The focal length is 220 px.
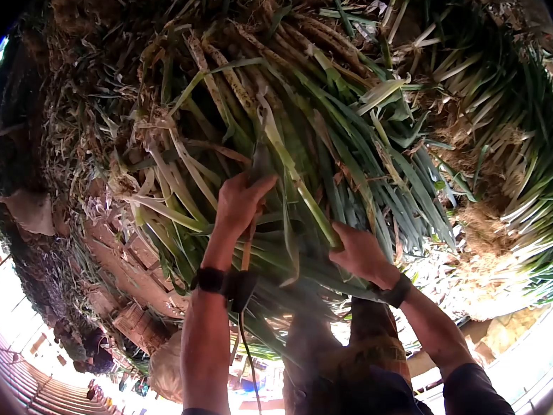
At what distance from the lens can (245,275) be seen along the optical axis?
32.6 centimetres

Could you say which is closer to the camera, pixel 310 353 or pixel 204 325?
pixel 204 325

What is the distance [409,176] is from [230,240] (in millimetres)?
449

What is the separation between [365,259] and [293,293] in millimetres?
327

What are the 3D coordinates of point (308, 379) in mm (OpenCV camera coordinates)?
(87, 513, 495)

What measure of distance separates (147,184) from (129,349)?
262.9 centimetres

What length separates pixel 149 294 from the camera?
1567 millimetres

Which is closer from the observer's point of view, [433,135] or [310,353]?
[310,353]

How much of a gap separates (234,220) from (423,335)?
1.306ft

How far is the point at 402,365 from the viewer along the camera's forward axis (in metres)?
0.41

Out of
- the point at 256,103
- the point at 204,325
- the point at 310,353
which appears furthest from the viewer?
the point at 310,353

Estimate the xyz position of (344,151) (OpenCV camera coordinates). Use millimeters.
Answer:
(156, -131, 477)

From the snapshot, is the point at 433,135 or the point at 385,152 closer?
the point at 385,152

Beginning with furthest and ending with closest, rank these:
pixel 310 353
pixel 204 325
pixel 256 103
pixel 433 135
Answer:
1. pixel 433 135
2. pixel 310 353
3. pixel 256 103
4. pixel 204 325

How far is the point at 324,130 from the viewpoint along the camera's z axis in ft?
1.56

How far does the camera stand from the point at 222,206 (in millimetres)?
347

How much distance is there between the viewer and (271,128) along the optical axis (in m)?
0.47

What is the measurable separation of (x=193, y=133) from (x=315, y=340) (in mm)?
744

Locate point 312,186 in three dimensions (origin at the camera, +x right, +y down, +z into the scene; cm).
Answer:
(8.9, -5.2, 53.5)

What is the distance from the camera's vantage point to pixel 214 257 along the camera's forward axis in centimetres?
31.2

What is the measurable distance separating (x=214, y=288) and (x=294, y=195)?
0.24 metres

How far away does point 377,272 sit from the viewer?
1.089 feet

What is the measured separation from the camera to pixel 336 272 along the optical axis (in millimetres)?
601
